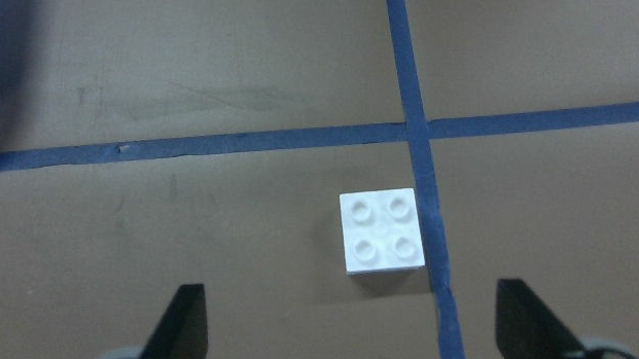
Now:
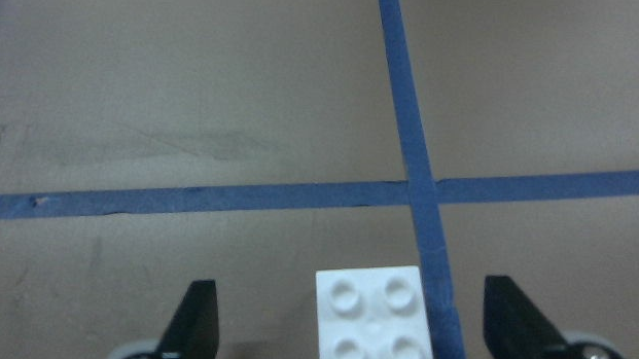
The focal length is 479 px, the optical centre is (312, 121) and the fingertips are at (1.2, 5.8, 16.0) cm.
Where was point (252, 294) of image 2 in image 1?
[292, 211]
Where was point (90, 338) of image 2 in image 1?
[179, 246]
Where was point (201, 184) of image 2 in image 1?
[245, 130]
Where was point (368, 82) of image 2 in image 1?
[374, 40]
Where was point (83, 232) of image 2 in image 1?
[161, 171]
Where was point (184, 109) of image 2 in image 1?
[225, 69]
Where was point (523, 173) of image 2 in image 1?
[496, 112]
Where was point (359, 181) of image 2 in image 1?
[368, 123]
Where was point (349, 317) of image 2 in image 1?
[365, 225]
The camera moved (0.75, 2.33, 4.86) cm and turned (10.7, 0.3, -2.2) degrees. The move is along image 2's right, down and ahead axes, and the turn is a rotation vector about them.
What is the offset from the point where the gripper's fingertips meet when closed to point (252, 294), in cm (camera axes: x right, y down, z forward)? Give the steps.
In image 1: (292, 211)
Lens distortion: small
Without the rotation = (292, 211) rotated by (-10.7, -0.3, 2.2) degrees = (283, 307)
Shift in x = 283 − 252 = 31 px
Pixels from centre = 283 − 312 = -29 px
Depth = (focal length × move right − pixels from centre × move ahead) ÷ shift = (479 × 0.75 − (-29) × 4.86) ÷ 31 = (359.25 − (-140.94)) ÷ 31 = 500.19 ÷ 31 = 16.1 cm
Right of the camera = (x − centre x) × depth ÷ focal length = (252 − 312) × 16.1 ÷ 479 = -2.0 cm
Down from the camera = (y − centre y) × depth ÷ focal length = (294 − 121) × 16.1 ÷ 479 = 5.8 cm
Offset = (right, down, depth) − fingertips = (-2.0, 5.8, 16.1) − (1.2, 5.8, 16.0) = (-3.2, 0.0, 0.1) cm
Between the fingers? maybe
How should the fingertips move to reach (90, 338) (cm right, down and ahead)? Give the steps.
In image 1: (179, 246)
Lens distortion: small
Without the rotation = (179, 246) rotated by (-10.7, -0.3, 2.2) degrees = (160, 342)
Shift in x = 160 − 90 = 70 px
Pixels from centre = 160 − 312 = -152 px
Depth = (focal length × move right − pixels from centre × move ahead) ÷ shift = (479 × 0.75 − (-152) × 4.86) ÷ 70 = (359.25 − (-738.72)) ÷ 70 = 1097.97 ÷ 70 = 15.7 cm
Right of the camera = (x − centre x) × depth ÷ focal length = (90 − 312) × 15.7 ÷ 479 = -7.3 cm
Down from the camera = (y − centre y) × depth ÷ focal length = (338 − 121) × 15.7 ÷ 479 = 7.1 cm
Offset = (right, down, depth) − fingertips = (-7.3, 7.1, 15.7) − (1.2, 5.8, 16.0) = (-8.5, 1.3, -0.3) cm
Between the fingers? no
